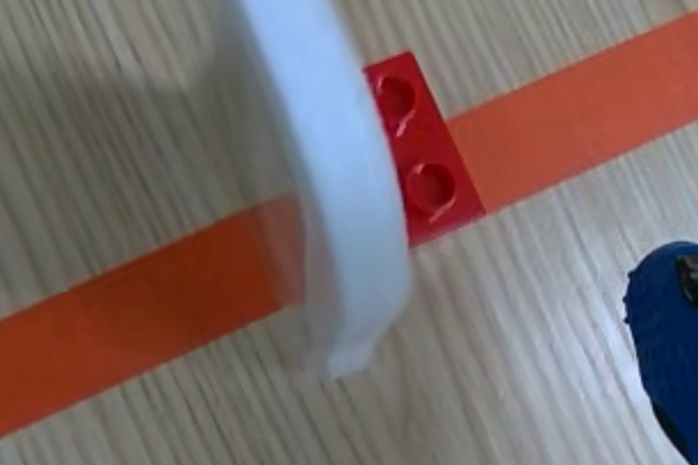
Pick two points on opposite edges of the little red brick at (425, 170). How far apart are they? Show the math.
Physical size ≈ 3.5 cm
Endpoints: (381, 63), (450, 229)
Apparent size = √((450 − 381)² + (229 − 63)²) = 180 px
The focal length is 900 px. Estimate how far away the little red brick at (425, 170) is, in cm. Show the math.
Depth = focal length × physical size / apparent size = 900 × 3.5 / 180 = 17.5 cm
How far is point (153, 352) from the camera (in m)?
0.170
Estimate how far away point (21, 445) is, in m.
0.167
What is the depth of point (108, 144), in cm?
17.3
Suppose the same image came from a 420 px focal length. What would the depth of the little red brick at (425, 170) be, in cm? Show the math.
Depth = focal length × physical size / apparent size = 420 × 3.5 / 180 = 8.2 cm
